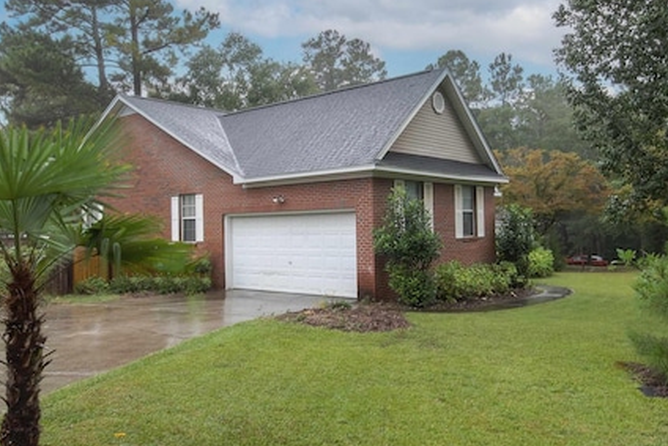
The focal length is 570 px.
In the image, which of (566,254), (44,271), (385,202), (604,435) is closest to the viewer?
(44,271)

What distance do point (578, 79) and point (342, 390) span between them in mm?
7559

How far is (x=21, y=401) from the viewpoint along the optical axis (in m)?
3.29

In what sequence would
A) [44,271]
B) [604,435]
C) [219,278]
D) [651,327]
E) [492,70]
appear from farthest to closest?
[492,70] > [219,278] > [651,327] > [604,435] > [44,271]

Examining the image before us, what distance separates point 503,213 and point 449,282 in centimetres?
557

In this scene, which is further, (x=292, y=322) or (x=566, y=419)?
(x=292, y=322)

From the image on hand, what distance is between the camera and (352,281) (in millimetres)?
12796

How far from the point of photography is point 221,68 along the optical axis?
32.8 metres

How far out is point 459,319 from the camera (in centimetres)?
1025

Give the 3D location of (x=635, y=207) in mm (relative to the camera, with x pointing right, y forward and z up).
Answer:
(5429, 9966, 282)

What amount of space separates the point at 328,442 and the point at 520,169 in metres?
24.5

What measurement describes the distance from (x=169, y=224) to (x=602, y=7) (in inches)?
478

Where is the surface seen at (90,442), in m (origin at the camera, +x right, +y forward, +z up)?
(-1.82, 4.50, -1.64)

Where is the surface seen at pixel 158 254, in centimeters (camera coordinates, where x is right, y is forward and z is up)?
(-115, 388, -21)

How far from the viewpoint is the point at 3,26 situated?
28.4 m

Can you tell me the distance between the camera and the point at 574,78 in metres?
10.5

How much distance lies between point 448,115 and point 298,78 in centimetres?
2260

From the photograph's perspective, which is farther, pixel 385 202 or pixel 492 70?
pixel 492 70

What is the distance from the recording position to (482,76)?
52.2 m

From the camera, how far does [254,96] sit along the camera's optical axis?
32513 mm

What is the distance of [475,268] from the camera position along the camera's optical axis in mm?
14079

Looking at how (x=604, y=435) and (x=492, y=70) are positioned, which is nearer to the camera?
(x=604, y=435)

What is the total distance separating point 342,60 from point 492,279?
3981 centimetres
